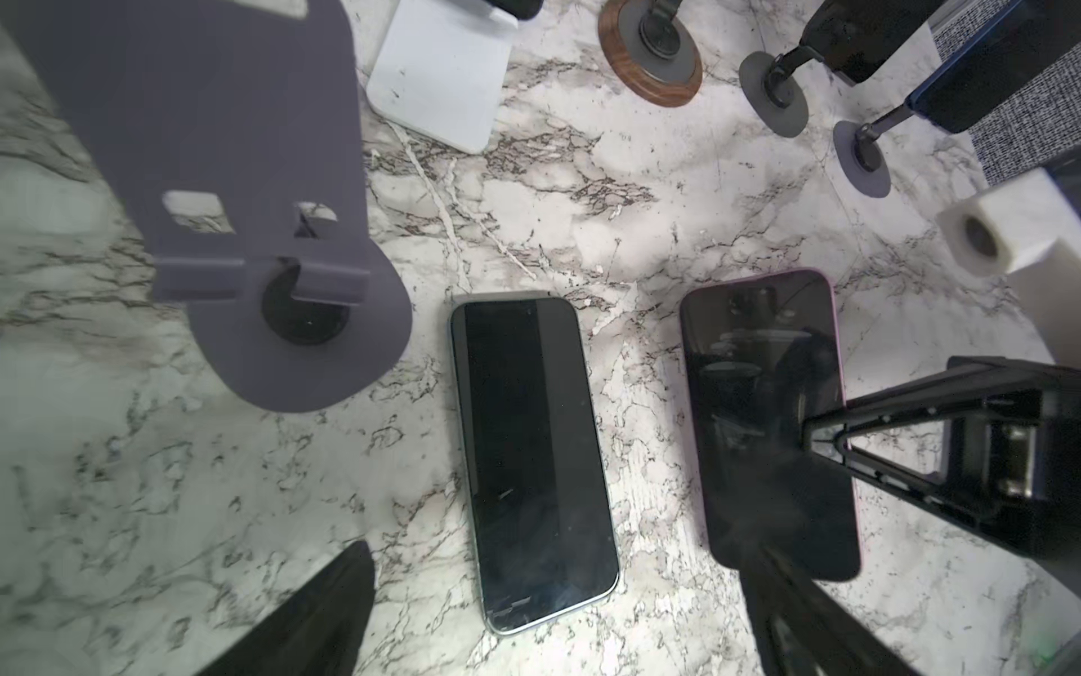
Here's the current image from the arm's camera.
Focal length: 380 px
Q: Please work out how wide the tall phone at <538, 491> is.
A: 7 centimeters
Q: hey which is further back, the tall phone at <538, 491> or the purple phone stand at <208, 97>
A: the tall phone
